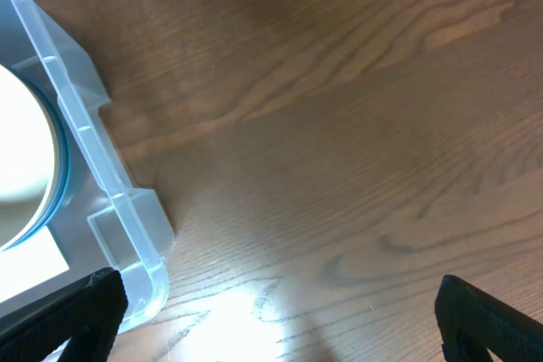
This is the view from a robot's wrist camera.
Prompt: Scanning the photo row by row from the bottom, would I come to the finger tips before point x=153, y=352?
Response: No.

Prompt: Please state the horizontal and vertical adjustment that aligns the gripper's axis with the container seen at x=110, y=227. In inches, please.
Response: It's 7.0 in left and 4.6 in down in the gripper's frame.

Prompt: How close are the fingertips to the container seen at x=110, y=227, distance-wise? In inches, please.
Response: It's 12.0 in.

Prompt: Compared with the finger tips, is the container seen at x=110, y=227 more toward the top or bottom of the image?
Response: The container seen at x=110, y=227 is nearer the top of the image than the finger tips.

